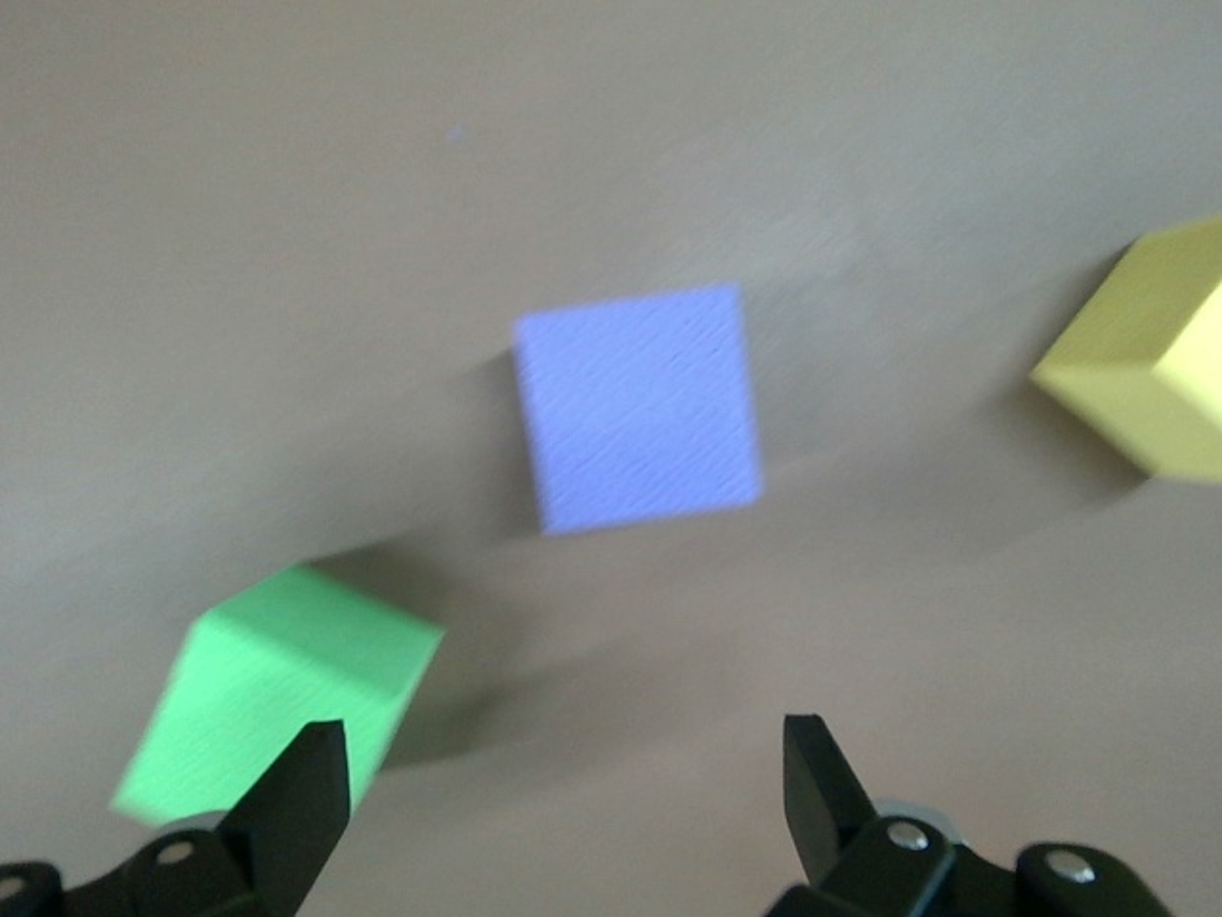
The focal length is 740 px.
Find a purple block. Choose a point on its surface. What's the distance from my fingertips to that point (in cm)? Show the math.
Where the fingertips would meet: at (566, 730), depth ≈ 16.4 cm
Purple block: at (634, 383), depth ≈ 20.4 cm
Forward = object depth - fingertip depth = 20.4 - 16.4 = 4.0 cm
Right of the fingertips ≈ 1.6 cm
Down from the fingertips ≈ -8.1 cm
Straight-line distance = √(forward² + right² + down²) = √(4.0² + 1.6² + (-8.1)²) = 9.2 cm
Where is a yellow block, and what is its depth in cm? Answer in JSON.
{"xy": [1135, 367], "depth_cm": 21.7}
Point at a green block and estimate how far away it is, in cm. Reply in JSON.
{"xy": [298, 650], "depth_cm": 21.0}
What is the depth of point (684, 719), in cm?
27.2
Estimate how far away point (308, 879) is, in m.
0.13
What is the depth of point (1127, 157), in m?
0.26
